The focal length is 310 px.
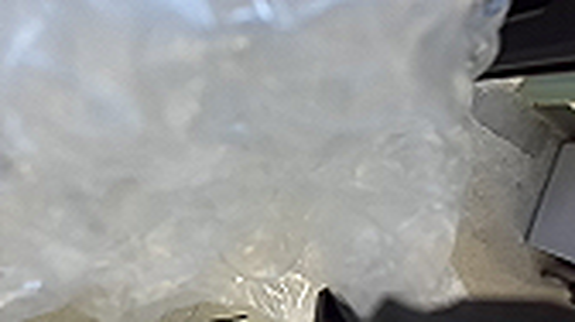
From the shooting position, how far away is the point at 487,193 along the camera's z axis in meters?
1.036

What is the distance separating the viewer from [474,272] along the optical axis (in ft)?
3.493

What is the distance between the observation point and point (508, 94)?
1008mm

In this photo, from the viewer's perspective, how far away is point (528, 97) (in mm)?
1010

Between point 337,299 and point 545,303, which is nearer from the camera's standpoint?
point 545,303

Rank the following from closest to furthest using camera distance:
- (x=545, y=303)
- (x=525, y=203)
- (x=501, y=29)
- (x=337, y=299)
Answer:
(x=545, y=303), (x=337, y=299), (x=501, y=29), (x=525, y=203)

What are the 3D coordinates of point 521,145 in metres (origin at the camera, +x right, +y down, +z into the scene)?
(0.805, -0.054, 1.065)

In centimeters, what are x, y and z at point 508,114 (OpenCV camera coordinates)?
(72.7, -15.3, 102.1)

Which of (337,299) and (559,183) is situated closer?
(337,299)

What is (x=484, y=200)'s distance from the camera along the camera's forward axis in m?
1.034

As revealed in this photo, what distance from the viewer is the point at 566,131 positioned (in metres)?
1.144

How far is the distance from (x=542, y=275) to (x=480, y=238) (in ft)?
1.356

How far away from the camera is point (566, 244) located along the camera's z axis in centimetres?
107.0

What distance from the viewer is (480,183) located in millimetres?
1018

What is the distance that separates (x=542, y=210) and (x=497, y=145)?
0.352 m

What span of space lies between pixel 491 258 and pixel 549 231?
24.2cm

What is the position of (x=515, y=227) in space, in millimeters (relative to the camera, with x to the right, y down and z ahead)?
(814, 239, 1108)

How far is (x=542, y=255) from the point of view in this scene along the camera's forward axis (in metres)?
1.188

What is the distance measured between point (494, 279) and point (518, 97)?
63.9 cm

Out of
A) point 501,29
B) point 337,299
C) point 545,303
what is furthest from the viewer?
point 501,29

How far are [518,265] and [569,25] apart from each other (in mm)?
1322

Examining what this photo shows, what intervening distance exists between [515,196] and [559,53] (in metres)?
1.167

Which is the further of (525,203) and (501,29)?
(525,203)
